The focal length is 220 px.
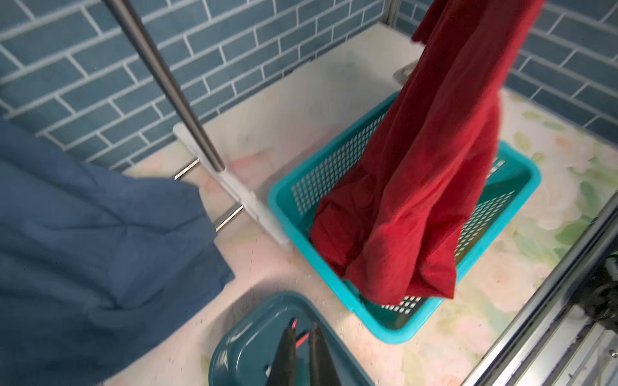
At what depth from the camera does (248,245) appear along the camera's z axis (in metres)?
0.403

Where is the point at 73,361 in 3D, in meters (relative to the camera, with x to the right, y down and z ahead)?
(-0.291, 0.183, 0.273)

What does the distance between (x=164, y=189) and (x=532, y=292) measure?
66.8cm

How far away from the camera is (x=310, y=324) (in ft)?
1.084

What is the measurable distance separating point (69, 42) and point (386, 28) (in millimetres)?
759

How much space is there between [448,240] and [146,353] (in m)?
0.423

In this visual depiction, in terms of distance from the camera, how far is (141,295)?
0.333 m

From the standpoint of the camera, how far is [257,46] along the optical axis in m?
0.528

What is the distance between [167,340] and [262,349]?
159 mm

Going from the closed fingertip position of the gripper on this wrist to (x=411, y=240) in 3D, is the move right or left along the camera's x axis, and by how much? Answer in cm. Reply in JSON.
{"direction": "right", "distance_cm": 9.5}

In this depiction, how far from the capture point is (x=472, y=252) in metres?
0.278

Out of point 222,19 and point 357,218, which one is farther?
point 222,19

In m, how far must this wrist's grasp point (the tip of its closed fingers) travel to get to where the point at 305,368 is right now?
0.272

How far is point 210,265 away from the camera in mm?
376

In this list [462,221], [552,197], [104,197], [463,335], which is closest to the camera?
[462,221]

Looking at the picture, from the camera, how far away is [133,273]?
34.2cm

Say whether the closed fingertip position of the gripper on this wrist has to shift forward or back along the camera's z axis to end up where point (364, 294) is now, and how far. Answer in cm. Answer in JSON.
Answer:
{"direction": "forward", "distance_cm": 16.5}

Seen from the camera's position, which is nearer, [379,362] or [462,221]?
[462,221]

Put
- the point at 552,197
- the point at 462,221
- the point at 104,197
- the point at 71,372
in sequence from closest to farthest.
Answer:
the point at 462,221 → the point at 71,372 → the point at 104,197 → the point at 552,197

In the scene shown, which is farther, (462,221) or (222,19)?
(222,19)

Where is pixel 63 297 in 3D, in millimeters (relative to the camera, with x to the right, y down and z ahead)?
(-322, 114, 291)

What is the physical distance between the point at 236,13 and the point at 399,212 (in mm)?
531

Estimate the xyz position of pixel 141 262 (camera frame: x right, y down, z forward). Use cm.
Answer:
(-25.9, 8.3, 34.9)

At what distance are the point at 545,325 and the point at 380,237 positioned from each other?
370mm

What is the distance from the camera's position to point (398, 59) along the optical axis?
0.610 meters

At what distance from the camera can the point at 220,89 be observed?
0.534 metres

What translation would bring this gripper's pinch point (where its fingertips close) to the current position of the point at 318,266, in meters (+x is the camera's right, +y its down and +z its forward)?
(0.020, 0.020, 0.175)
